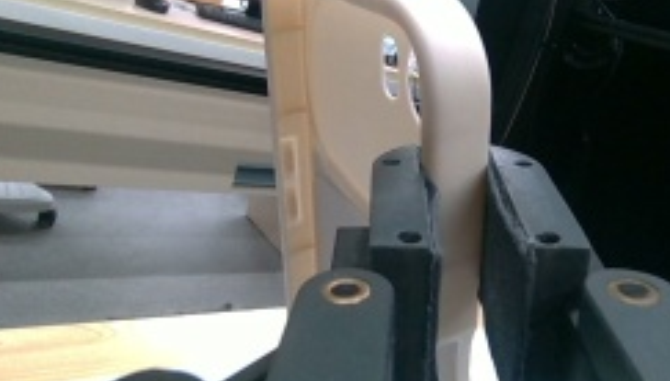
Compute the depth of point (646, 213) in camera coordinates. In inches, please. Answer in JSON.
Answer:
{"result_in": 54.7}
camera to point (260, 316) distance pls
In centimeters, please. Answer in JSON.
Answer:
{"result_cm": 58.2}
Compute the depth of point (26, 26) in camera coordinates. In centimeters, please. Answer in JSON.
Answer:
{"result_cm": 102.9}
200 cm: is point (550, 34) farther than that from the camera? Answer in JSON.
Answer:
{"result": false}
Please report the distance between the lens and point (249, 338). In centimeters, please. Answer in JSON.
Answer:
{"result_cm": 54.5}
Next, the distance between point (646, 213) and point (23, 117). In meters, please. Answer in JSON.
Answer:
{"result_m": 1.434}
